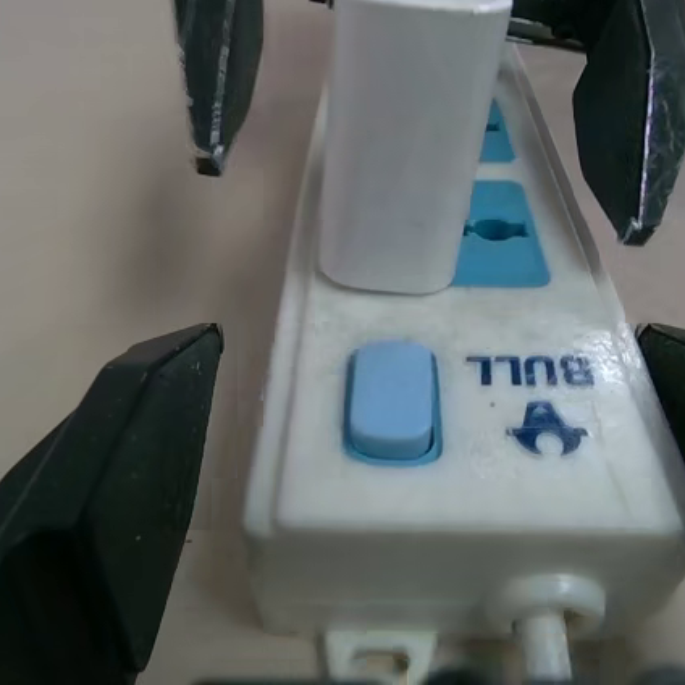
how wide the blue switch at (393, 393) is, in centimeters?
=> 1.3 centimeters, roughly.
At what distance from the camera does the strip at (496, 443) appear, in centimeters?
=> 8.3 centimeters, roughly.
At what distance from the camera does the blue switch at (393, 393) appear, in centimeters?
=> It's about 8.5 centimeters away.
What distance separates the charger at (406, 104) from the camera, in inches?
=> It's roughly 3.3 inches from the lens.
